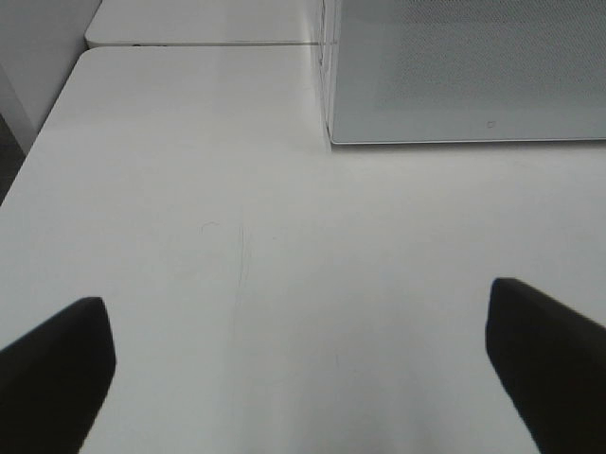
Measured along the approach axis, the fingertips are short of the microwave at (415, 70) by 372 millimetres.
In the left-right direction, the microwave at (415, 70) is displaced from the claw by 116 millimetres to the right.
